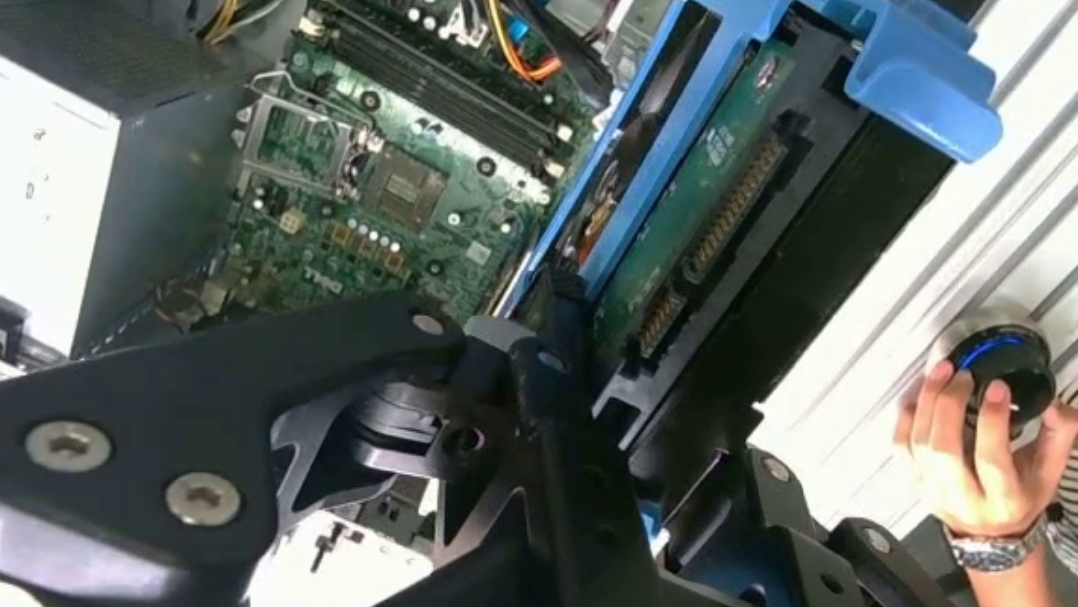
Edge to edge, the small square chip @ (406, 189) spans 4 centimeters.
